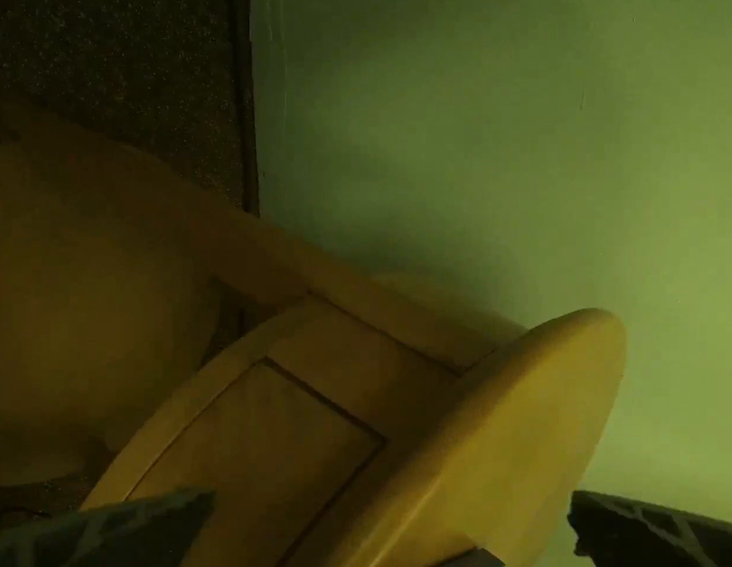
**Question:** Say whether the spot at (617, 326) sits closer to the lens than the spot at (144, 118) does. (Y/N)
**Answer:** Y

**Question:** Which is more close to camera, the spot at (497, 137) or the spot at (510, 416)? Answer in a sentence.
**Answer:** Of the spot at (497, 137) and the spot at (510, 416), nearest the camera position is the spot at (510, 416).

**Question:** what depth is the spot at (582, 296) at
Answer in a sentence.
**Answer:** The distance between the camera and the spot at (582, 296) comes out to 58.6 cm.

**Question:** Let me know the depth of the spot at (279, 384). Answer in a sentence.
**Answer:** In camera coordinates, the spot at (279, 384) has a depth of 24.9 cm.

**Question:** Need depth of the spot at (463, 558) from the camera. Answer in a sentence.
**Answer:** Relative to the camera, the spot at (463, 558) sits at a depth of 24.6 cm.

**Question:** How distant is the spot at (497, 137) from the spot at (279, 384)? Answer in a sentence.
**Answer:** The distance separating the spot at (279, 384) and the spot at (497, 137) is roughly 43.4 cm.

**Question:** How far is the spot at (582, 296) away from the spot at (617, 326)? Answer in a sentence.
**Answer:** The spot at (617, 326) lies at a distance from the spot at (582, 296) of about 27.6 cm.

